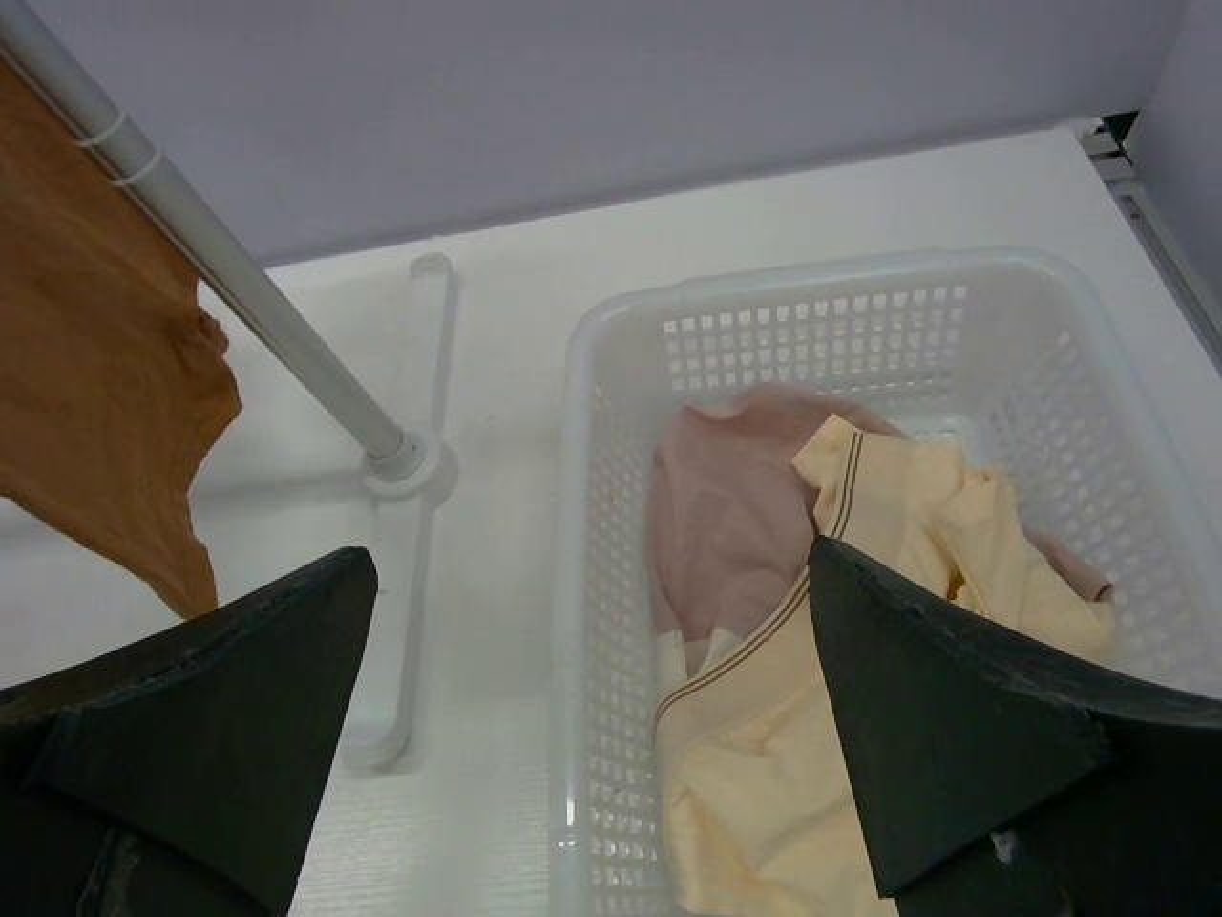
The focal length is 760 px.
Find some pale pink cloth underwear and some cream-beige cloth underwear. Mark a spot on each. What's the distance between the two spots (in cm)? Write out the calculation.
Pale pink cloth underwear: pixel (734, 514), depth ~ 40.4 cm
Cream-beige cloth underwear: pixel (812, 774), depth ~ 32.0 cm
Offset in the image plane ~ 10.7 cm
Depth offset = 40.4 - 32.0 = 8.4 cm
Distance = sqrt(offset in the image plane**2 + depth offset**2) = sqrt(10.7**2 + 8.4**2) = 13.6 cm
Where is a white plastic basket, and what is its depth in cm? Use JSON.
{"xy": [804, 287], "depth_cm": 39.7}
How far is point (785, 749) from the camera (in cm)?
33.0
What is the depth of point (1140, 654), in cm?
31.8
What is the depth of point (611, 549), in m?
0.369
